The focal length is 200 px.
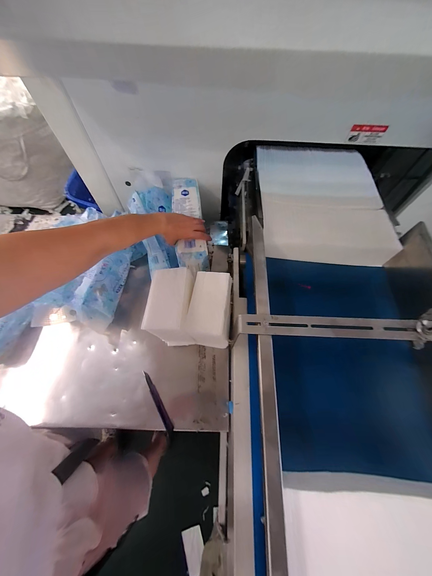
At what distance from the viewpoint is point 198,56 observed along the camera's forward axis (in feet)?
0.767

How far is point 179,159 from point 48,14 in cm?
47.7

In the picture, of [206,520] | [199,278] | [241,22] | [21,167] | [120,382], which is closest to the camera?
[241,22]

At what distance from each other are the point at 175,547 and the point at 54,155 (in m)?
2.691

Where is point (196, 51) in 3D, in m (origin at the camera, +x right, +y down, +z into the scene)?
(-0.022, -0.264, 0.228)

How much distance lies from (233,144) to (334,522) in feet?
4.659

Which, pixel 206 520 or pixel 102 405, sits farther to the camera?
pixel 206 520

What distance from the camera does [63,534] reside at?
332 mm

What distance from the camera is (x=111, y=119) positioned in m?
0.562

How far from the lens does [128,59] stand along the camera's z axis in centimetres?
24.2

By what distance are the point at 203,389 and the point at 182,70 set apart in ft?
2.065

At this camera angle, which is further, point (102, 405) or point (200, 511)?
point (200, 511)

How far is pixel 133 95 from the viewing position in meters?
0.506

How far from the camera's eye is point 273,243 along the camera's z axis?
597mm

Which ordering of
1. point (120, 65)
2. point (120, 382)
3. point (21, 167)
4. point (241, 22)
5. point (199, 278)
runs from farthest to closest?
point (21, 167)
point (120, 382)
point (199, 278)
point (120, 65)
point (241, 22)

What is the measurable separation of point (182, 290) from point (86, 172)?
578 mm

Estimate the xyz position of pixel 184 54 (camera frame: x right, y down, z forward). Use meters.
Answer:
(-0.036, -0.266, 0.231)

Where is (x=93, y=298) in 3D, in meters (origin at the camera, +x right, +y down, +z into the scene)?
(-0.346, 0.029, 0.573)

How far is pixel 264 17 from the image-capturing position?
20.2cm

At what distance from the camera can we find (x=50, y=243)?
0.934ft

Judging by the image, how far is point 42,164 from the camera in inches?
65.04

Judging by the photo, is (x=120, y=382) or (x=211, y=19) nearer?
(x=211, y=19)

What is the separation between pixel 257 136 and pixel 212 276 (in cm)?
42.6
